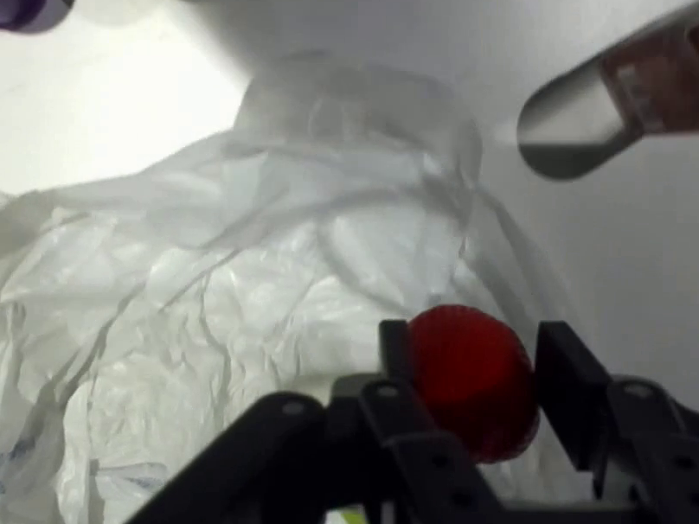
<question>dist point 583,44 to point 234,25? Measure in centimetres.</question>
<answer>About 16.1 cm.</answer>
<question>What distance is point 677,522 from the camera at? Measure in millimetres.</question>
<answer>About 82 mm.</answer>
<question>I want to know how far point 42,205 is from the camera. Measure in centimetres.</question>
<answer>About 27.2 cm.</answer>
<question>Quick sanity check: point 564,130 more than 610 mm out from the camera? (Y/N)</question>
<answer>N.</answer>
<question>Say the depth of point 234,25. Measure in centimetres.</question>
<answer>About 29.4 cm.</answer>
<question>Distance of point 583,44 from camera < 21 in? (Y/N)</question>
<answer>Y.</answer>
